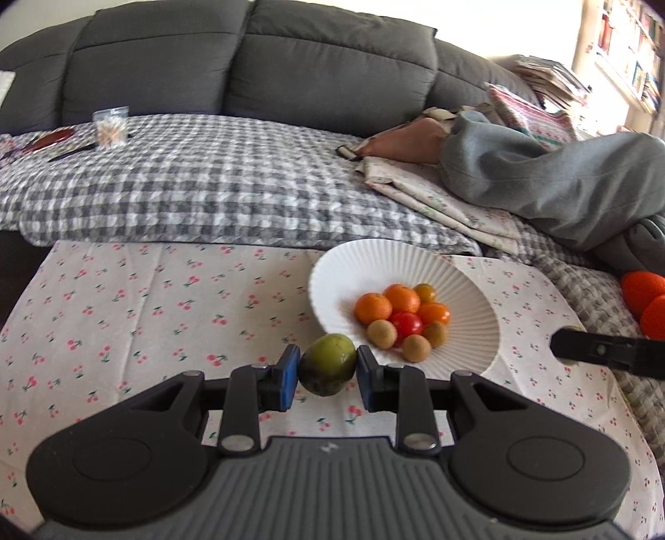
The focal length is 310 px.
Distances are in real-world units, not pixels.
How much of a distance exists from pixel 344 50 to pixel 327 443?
93.8 cm

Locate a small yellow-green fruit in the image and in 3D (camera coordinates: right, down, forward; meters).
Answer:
(327, 364), at (0.000, 0.038, 0.134)

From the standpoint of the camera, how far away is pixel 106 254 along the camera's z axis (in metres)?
0.33

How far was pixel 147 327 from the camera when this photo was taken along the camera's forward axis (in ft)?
0.87

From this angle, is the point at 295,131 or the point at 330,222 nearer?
the point at 330,222

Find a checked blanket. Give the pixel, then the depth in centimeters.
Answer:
[200, 183], 38.4 centimeters

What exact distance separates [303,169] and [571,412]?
0.52m

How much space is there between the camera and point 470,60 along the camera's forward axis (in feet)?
2.60

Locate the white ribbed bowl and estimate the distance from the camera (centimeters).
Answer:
[345,274], 34.4 centimeters

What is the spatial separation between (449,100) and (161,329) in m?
0.99

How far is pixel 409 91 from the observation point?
2.486 feet

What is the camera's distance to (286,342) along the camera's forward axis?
0.29 m

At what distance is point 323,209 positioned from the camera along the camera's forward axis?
1.378 feet

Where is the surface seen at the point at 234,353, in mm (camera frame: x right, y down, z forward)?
(-86, 68, 269)

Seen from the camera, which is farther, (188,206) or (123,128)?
(123,128)

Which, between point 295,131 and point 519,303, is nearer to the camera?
point 519,303

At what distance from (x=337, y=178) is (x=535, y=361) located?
400 mm

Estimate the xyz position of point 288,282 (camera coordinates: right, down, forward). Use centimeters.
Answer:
(-4.6, 0.4, 35.4)

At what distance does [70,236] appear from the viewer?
1.056ft

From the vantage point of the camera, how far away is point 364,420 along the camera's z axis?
0.24 m
